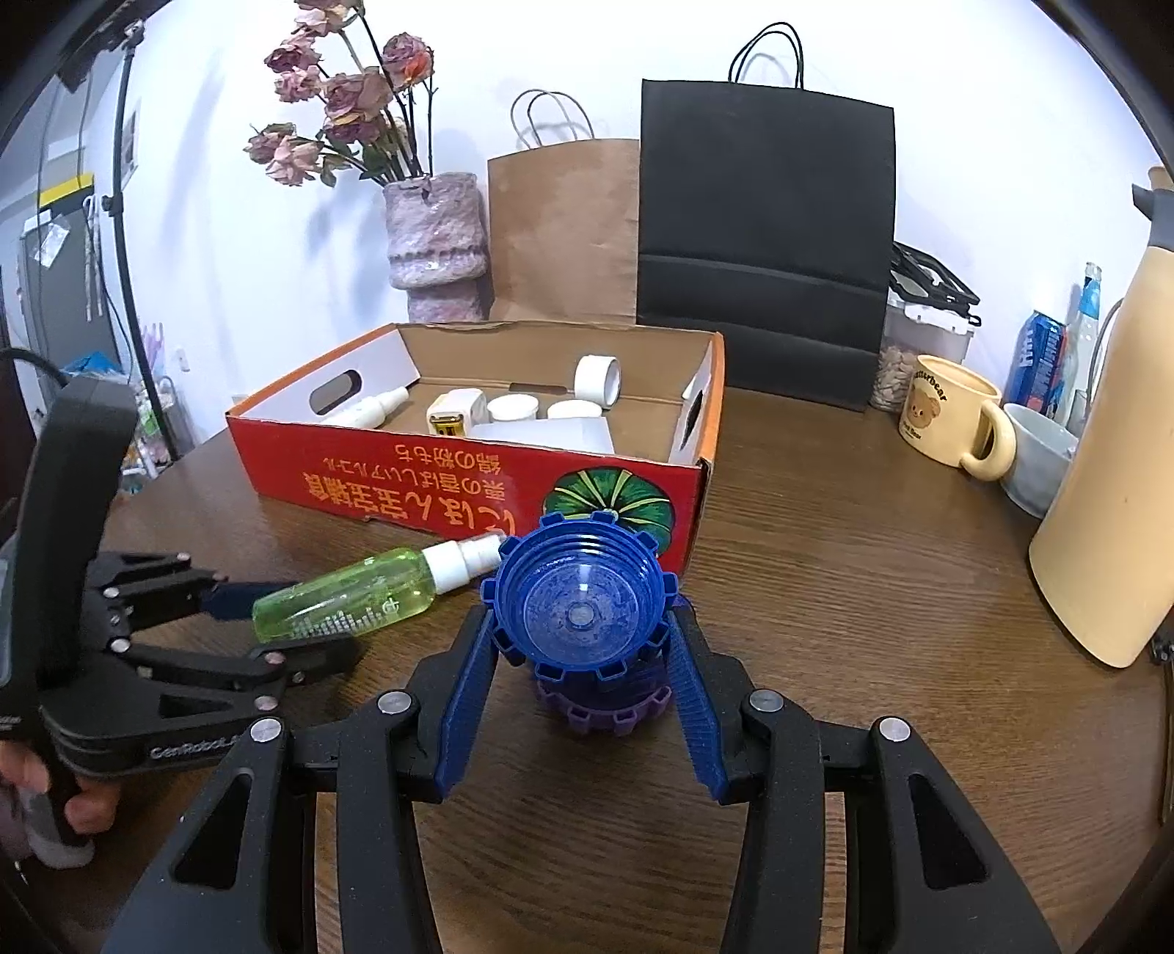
Input: Which way in the image should the bear mug be dragged so it ends up nearer the blue cap at 580,594, right or left?
Output: Left
Input: If the camera turned toward the bear mug and badly overshot, from which edge of the view would the bear mug leave, left or right?
Output: Left
Input: Zoomed in at the bottom of this image and scrolling up, which of the tape roll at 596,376 or the blue cap at 580,594 comes into view first?
Output: The blue cap
Input: A scanner reads this picture one horizontal line at a time, beginning with the bottom line. Which of the blue cap at 580,594 or the bear mug does it reach first?
Output: The blue cap
